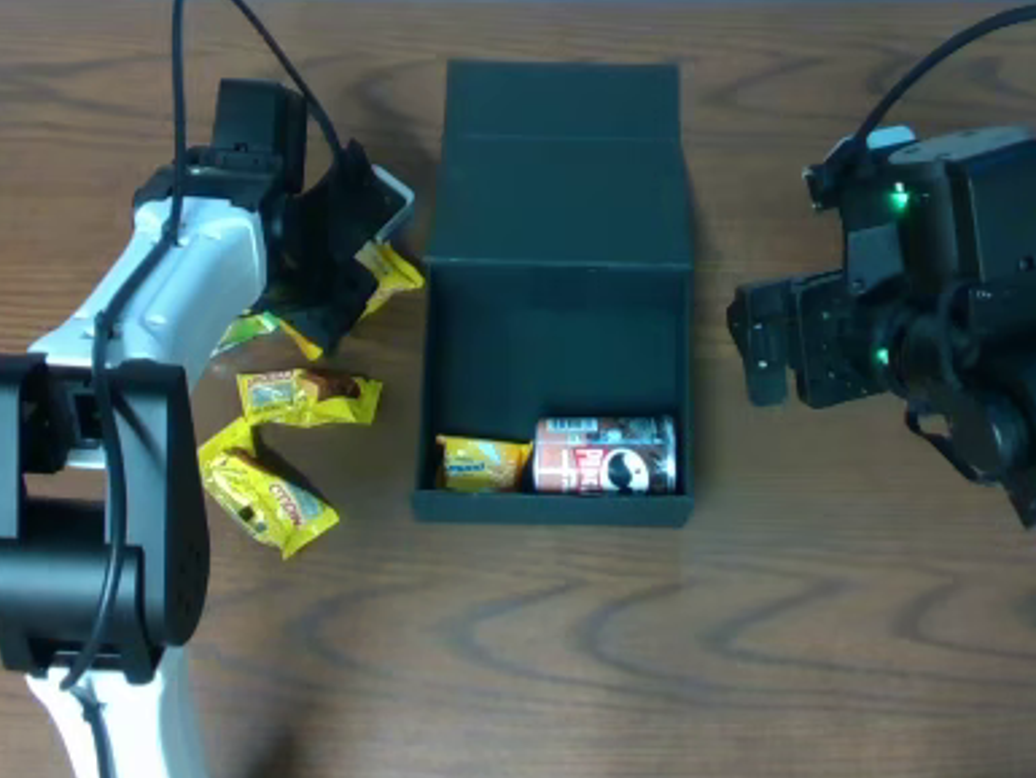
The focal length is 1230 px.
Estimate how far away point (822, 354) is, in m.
0.623
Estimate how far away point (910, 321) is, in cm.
57.0
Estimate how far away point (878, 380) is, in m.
0.608
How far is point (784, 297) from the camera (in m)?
0.631
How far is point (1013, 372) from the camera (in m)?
0.463
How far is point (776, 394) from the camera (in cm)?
65.2
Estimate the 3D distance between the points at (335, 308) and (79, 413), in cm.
34.3
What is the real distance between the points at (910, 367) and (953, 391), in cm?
7.4
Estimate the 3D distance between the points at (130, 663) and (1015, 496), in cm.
38.0
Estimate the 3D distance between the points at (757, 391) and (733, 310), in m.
0.065
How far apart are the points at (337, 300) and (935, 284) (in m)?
0.468
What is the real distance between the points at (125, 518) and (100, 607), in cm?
4.0
